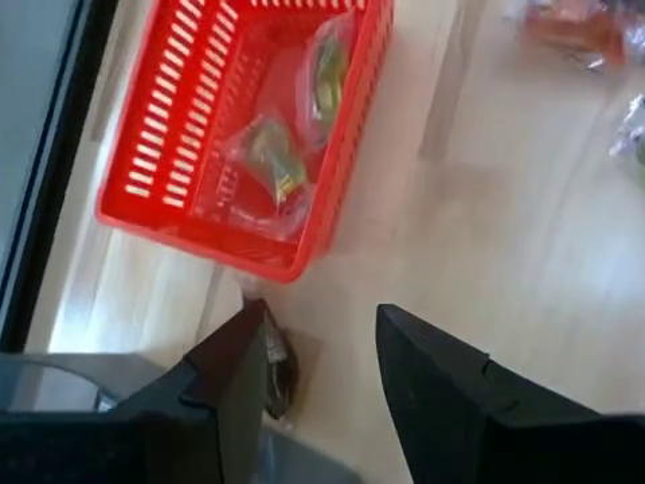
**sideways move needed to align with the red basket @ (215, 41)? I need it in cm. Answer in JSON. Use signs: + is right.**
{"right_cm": -4.7}

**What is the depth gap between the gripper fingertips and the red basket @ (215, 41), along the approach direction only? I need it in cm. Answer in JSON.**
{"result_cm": 16.3}

